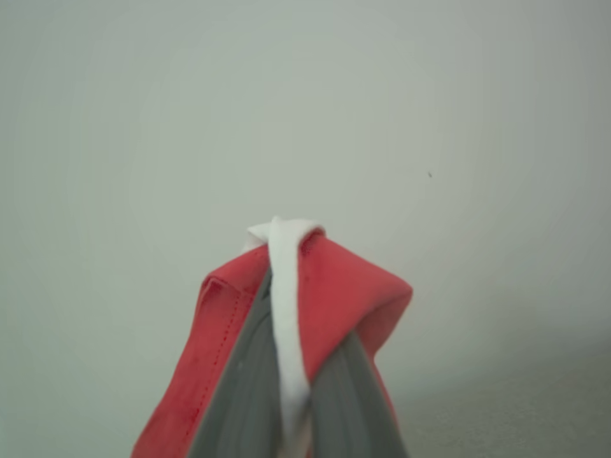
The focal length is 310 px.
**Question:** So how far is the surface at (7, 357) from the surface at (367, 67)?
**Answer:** 78.9 centimetres

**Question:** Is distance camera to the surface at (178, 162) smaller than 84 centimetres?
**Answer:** Yes

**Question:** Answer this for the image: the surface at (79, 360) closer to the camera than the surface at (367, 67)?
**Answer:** No

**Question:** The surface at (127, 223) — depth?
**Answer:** 50.4 centimetres

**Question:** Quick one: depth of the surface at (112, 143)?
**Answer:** 46.4 centimetres

